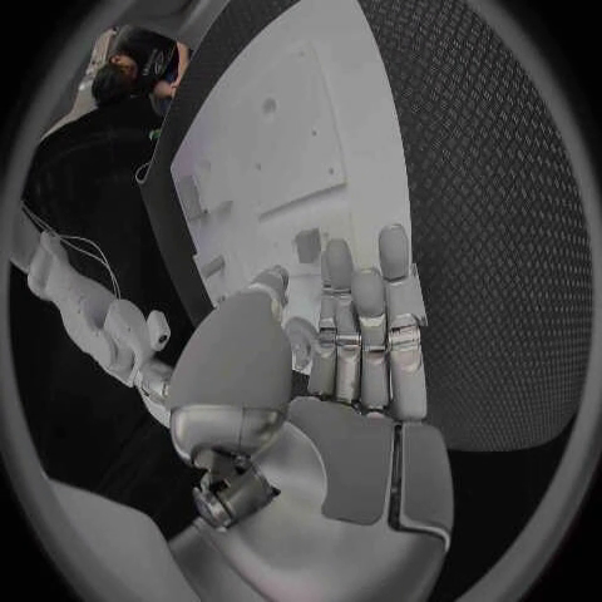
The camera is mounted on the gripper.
1. Can you tell how far point (373,193) is from the camera? Give it in centimeters.
I'd say 12.4 centimetres.
2. How far is the board @ (289,112) from me, looking through this camera? Give it in centimeters.
That's 11.7 centimetres.
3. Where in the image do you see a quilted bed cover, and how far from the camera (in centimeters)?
I can't see the quilted bed cover here.
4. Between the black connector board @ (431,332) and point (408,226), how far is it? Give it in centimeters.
No black connector board in view, so I can't say.
